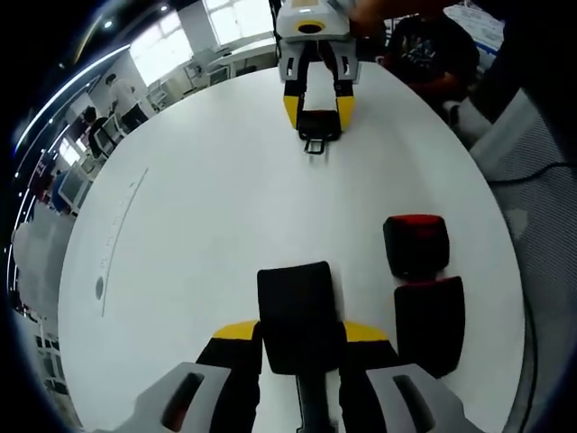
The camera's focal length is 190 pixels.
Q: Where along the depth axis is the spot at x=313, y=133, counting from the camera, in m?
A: 0.205 m
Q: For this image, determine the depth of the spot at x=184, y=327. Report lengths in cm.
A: 14.1 cm
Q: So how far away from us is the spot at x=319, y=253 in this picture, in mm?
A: 155 mm
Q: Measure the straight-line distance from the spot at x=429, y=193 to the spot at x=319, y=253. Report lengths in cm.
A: 13.3 cm
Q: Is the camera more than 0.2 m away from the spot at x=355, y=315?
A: No
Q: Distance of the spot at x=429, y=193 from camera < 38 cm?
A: Yes
